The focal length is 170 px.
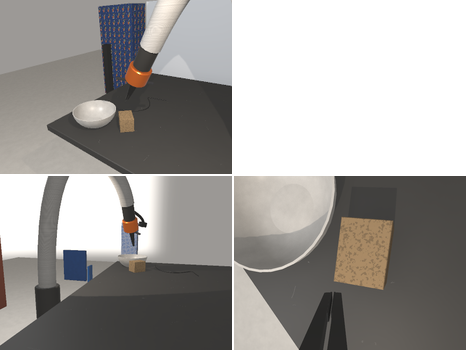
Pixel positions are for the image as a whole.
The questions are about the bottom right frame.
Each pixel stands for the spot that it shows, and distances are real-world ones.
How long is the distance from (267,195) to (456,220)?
27.2cm

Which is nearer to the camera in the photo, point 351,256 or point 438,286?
point 351,256

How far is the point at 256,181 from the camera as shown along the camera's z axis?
264mm

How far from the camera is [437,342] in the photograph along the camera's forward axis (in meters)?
0.221

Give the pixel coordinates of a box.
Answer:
[364, 251]

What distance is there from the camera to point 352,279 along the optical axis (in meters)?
0.188

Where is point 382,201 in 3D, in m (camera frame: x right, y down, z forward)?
(0.043, -0.082, 0.234)

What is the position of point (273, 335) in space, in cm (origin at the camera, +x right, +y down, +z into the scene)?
(-51.6, 49.1, 118.8)

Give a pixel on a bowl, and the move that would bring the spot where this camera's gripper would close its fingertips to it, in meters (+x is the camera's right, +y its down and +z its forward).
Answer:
(280, 218), offset (-0.098, -0.088, 0.166)

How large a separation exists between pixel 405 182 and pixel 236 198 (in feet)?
0.794

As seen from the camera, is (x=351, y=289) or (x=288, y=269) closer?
(x=351, y=289)

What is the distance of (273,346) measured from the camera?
119.1cm

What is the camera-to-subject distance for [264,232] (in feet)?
0.891

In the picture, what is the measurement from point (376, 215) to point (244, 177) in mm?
201

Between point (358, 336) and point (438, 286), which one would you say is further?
point (358, 336)

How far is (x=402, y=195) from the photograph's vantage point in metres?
0.227

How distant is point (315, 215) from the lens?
25.5 centimetres

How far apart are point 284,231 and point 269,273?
0.075 metres

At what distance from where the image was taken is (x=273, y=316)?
46.62 inches
